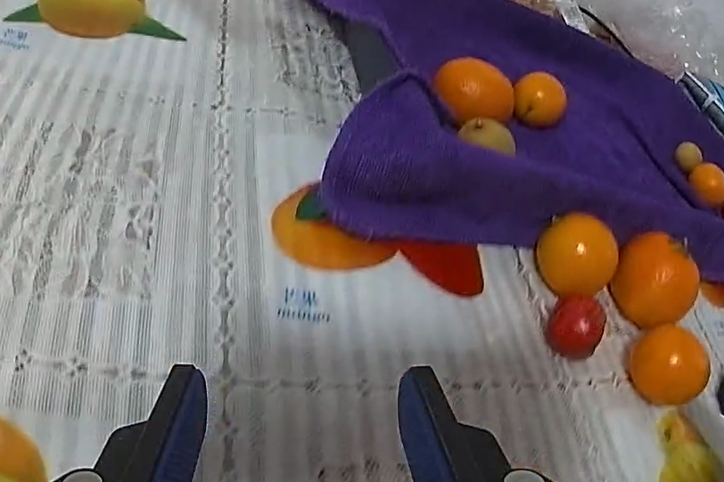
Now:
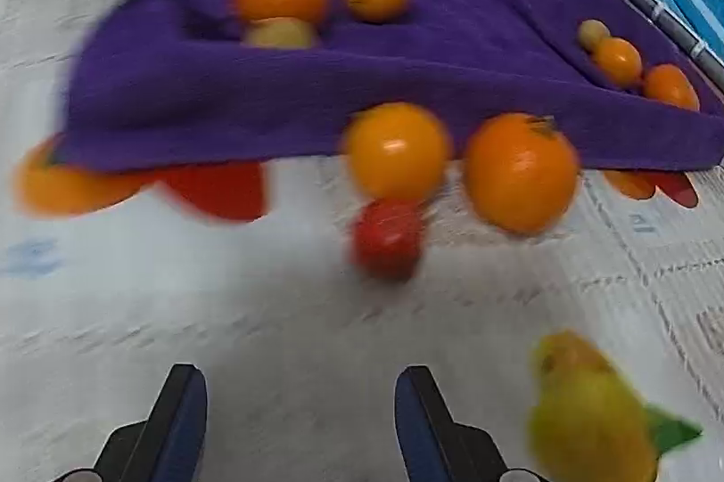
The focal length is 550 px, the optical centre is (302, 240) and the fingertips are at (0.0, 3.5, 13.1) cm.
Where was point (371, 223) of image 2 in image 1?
[564, 312]
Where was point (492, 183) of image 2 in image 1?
[638, 288]
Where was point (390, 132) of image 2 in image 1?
[580, 238]
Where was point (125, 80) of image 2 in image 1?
[399, 161]
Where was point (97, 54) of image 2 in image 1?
[370, 131]
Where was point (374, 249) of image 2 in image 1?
[568, 333]
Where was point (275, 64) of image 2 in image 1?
[507, 168]
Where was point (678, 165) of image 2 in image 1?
out of view
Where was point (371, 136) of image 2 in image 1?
[566, 239]
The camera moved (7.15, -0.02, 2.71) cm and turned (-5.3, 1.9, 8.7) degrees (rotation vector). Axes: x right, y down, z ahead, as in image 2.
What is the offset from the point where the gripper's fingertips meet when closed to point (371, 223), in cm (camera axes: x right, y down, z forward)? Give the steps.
Same point in image 1: (564, 312)
Lens distortion: too large to triangulate
Depth ≈ 15.4 cm
Right of the camera = (x − centre x) × depth ÷ focal length = (371 − 302) × 15.4 ÷ 550 = 1.9 cm
Down from the camera = (y − centre y) × depth ÷ focal length = (223 − 240) × 15.4 ÷ 550 = -0.5 cm
From the fingertips = (right, down, depth) − fingertips = (1.9, -0.5, 15.4) − (0.0, 3.5, 13.1) = (1.9, -4.0, 2.3) cm
Between the fingers? no
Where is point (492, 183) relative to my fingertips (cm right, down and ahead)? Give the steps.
Same point in image 1: (638, 288)
Lens distortion: too large to triangulate
Depth ≈ 17.5 cm
Right of the camera ≈ 6.3 cm
Down from the camera ≈ -1.9 cm
From the fingertips = (right, down, depth) − fingertips = (6.3, -1.9, 17.5) − (0.0, 3.5, 13.1) = (6.3, -5.4, 4.4) cm
Between the fingers? no
